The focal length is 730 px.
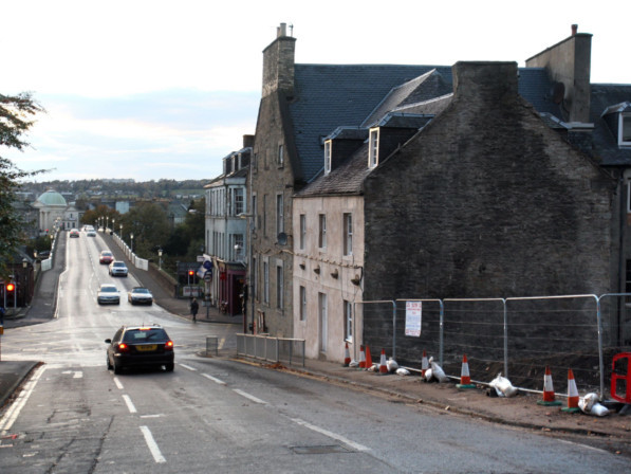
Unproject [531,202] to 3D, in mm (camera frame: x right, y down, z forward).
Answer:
(7219, -1151, 24760)

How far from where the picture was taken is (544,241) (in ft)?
81.5

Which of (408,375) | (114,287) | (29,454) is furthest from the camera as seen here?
(114,287)

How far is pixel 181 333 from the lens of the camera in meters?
45.2

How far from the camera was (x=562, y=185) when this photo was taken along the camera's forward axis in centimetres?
2496

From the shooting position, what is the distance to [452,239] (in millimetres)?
24356

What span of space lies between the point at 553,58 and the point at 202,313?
113 ft

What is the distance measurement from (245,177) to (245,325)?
48.7ft

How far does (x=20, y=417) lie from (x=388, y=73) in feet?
88.5

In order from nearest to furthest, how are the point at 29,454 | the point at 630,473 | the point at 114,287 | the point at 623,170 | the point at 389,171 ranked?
the point at 630,473, the point at 29,454, the point at 389,171, the point at 623,170, the point at 114,287

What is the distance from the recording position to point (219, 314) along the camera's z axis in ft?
191

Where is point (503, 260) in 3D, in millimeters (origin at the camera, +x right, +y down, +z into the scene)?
(6267, 793, 24608)

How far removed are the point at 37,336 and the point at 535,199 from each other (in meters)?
31.6

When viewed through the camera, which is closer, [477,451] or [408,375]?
[477,451]

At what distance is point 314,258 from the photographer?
29.6 m

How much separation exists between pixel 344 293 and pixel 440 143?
6140 millimetres

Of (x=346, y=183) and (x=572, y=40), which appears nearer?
(x=346, y=183)

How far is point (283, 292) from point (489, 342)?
13.7 m

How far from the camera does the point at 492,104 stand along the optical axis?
24.5 meters

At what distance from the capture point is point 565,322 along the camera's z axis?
2531 cm

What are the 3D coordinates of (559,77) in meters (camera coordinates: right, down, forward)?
(11.27, -7.35, 34.17)

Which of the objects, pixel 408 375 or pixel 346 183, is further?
pixel 346 183

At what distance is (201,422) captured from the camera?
12.4 m
